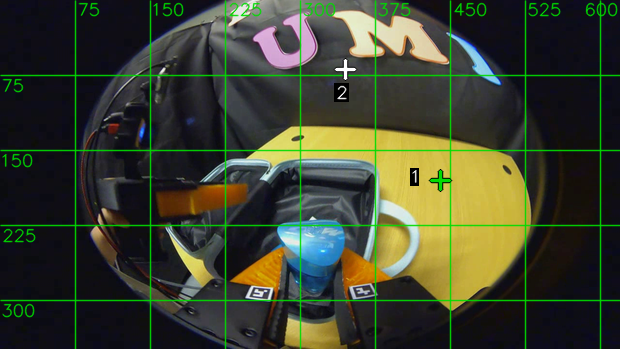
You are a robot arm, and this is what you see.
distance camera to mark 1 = 30.3 cm.
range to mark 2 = 41.0 cm.
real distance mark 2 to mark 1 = 50.9 cm.
